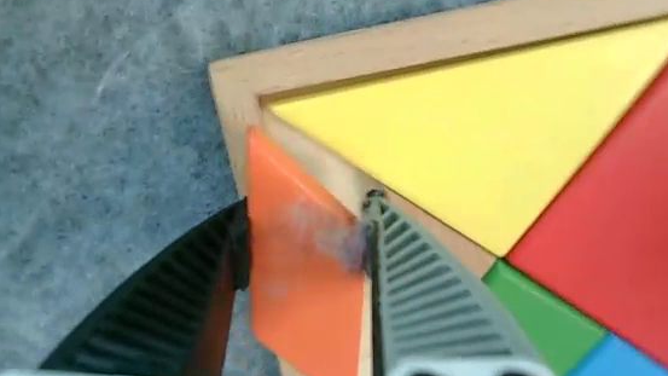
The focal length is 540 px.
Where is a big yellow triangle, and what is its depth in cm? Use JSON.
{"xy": [469, 131], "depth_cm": 12.7}
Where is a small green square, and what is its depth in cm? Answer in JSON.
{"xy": [547, 322], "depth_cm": 14.0}
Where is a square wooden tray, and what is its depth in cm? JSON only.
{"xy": [384, 46], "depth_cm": 12.5}
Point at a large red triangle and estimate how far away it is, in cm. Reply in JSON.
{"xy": [626, 223], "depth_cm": 13.0}
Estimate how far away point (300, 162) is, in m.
0.135
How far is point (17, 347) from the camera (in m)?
0.165
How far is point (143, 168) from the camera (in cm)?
14.6
